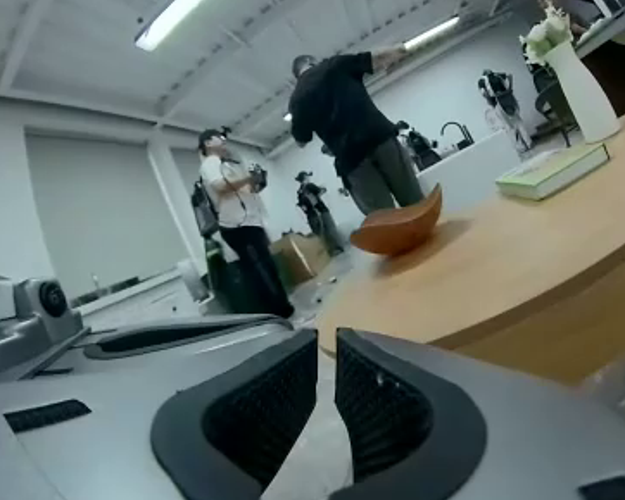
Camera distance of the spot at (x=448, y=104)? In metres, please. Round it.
3.72m.

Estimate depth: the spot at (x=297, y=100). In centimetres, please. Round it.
129cm.

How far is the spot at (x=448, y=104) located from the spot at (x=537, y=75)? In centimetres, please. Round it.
165cm.

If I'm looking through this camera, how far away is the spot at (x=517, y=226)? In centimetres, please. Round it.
32cm.

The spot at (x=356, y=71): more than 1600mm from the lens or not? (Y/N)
N.

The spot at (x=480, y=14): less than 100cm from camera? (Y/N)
N.

